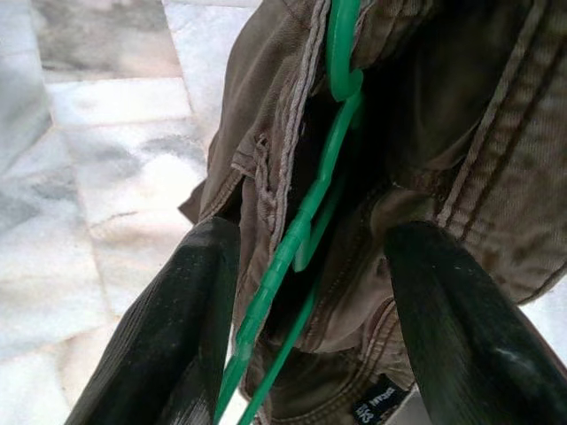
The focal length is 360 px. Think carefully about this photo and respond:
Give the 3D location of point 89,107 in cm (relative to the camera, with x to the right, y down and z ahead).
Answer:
(-45.7, -24.3, 82.2)

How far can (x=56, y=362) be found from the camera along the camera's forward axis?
2.182 ft

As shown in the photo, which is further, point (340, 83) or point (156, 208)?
point (156, 208)

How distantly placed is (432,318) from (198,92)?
2.962 ft

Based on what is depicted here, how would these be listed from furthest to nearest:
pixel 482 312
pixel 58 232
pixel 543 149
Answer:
pixel 58 232 → pixel 543 149 → pixel 482 312

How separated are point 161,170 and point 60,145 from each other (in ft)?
0.745

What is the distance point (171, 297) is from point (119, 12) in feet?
3.510

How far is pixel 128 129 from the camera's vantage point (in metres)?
0.821

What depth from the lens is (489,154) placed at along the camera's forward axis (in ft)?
0.295

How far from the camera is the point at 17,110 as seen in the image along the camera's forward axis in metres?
0.797

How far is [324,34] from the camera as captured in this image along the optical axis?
0.082 m

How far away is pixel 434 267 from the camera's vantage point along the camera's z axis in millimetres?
73

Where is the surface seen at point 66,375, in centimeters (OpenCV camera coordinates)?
(-41.1, 30.8, 66.2)

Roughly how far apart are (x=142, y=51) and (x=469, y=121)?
966 mm

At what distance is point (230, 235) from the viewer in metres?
0.081

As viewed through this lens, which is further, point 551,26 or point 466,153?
point 466,153

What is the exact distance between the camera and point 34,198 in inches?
29.36

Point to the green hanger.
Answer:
(312,213)
